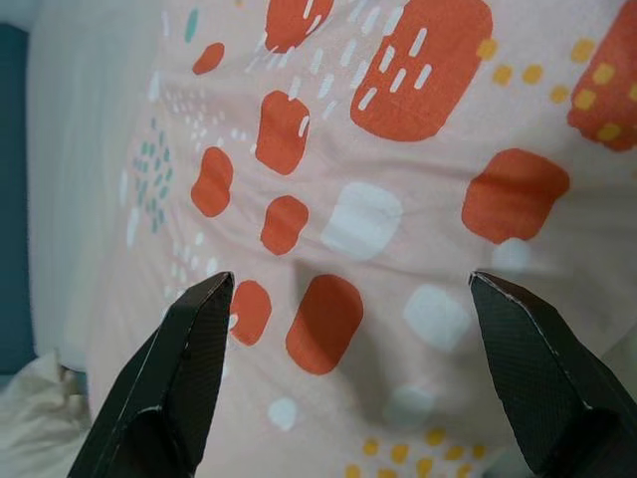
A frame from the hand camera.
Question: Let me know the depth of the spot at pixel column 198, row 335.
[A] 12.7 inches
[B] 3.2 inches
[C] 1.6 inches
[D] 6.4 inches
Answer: B

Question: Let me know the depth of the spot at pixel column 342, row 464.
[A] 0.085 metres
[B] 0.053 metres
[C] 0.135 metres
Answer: C

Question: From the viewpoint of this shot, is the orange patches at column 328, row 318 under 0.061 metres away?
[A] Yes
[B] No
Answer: B

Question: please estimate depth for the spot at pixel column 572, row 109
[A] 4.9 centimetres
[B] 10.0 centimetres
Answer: B

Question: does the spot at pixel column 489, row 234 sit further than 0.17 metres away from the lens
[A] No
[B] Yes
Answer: A

